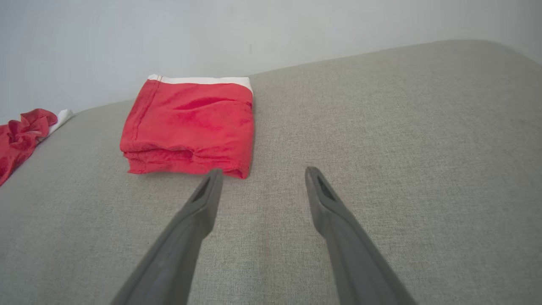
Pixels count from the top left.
Could you estimate how far the spot at [314, 70] is from the camera in inches? Leave out the unit.
13.9
From this vantage point, how far off is the spot at [92, 167] in inches? Leave out the unit.
12.0
Is the spot at [358, 35] more remote from the camera than the spot at [129, 154]? Return a boolean.
true
Does the spot at [417, 56] appear deeper in the image than the spot at [294, 61]? Return a boolean.
false
